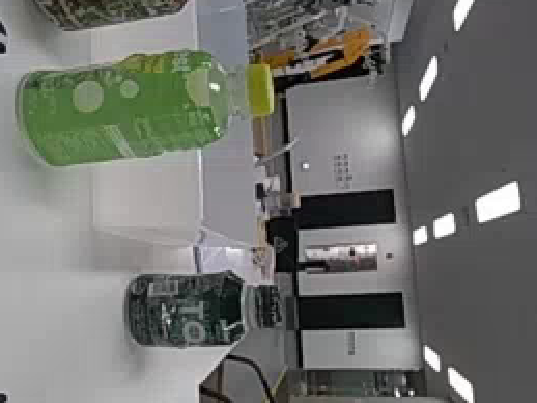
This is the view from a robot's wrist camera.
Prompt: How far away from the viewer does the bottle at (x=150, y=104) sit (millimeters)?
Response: 254 millimeters

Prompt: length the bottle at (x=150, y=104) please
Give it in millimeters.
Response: 154 millimeters

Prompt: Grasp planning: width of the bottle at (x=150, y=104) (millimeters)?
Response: 60 millimeters

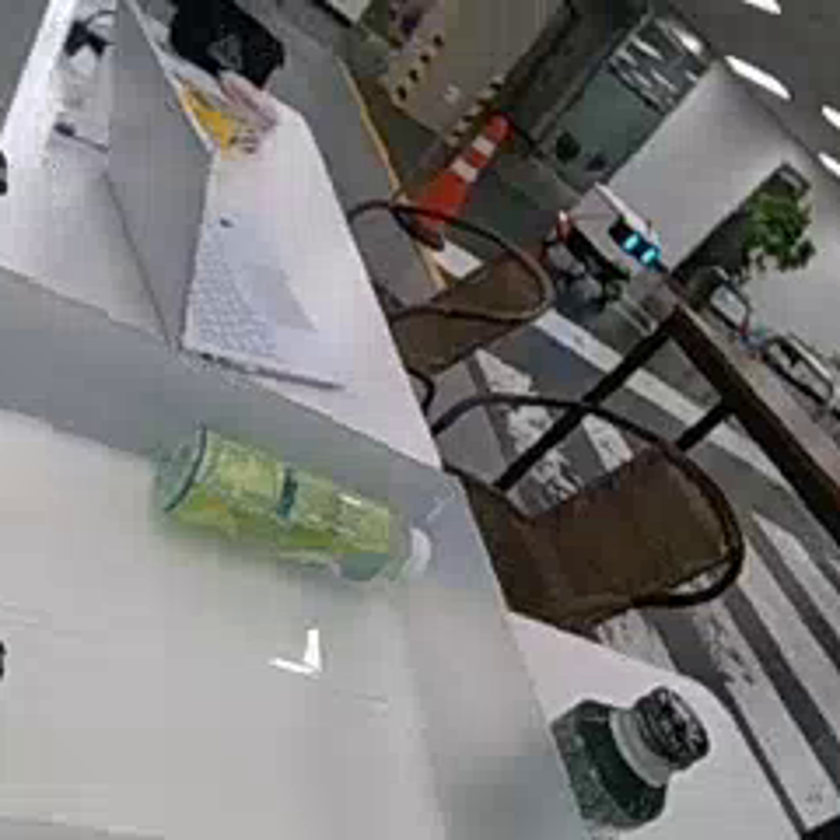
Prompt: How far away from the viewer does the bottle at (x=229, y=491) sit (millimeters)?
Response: 420 millimeters

